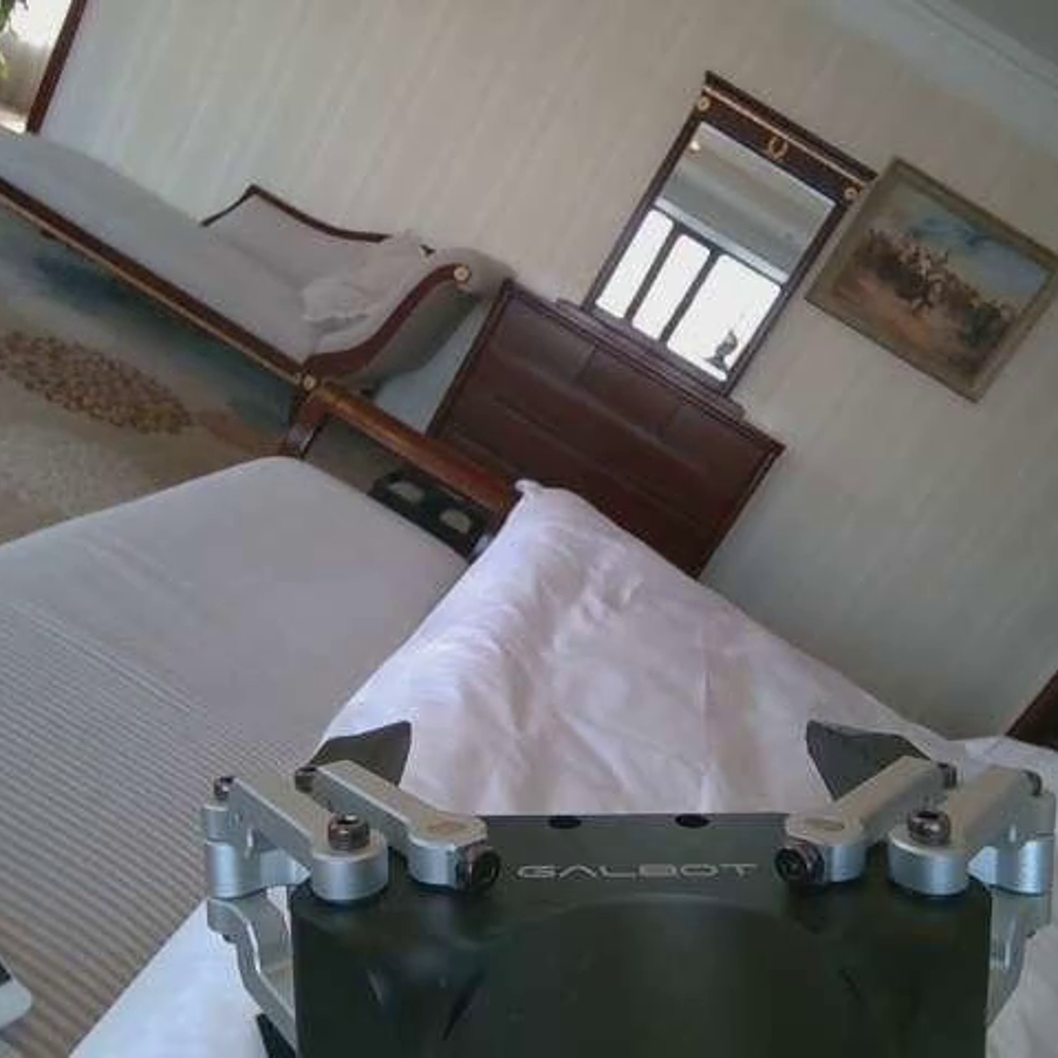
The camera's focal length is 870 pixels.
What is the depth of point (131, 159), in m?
3.612
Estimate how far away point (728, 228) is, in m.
3.378
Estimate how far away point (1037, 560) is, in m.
3.570
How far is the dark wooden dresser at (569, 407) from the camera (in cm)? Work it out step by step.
Physical size ≈ 114.0 cm
Edge pixels: (470, 354), (746, 502)
Apparent size = √((746 − 470)² + (502 − 354)²) = 313 px
Distance from the camera = focal length × physical size ÷ apparent size = 870 × 114.0 ÷ 313 = 316.9 cm
